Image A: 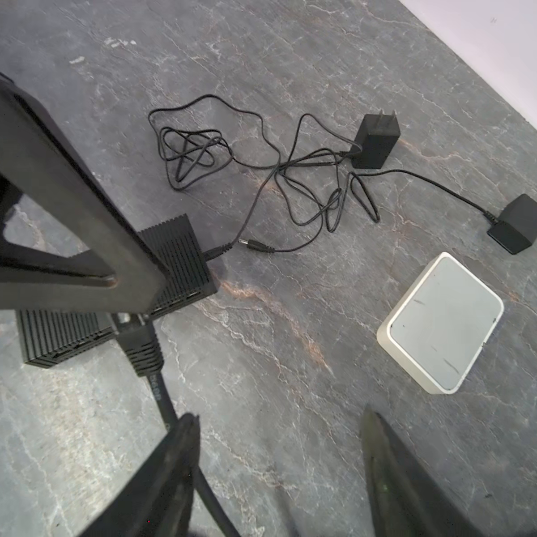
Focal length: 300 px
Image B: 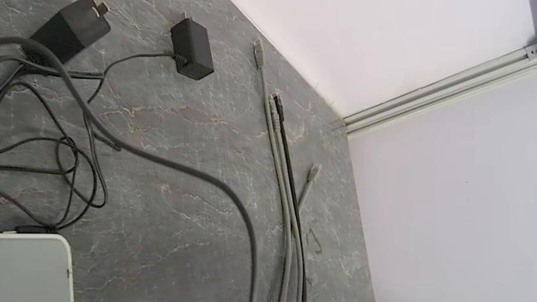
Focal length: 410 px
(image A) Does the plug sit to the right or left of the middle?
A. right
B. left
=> A
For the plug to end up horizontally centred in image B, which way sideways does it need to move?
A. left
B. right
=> B
